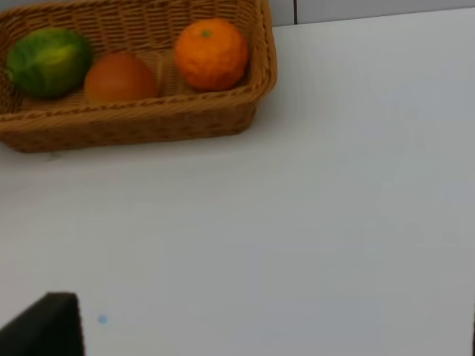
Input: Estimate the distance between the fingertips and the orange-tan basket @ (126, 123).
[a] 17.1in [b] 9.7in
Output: a
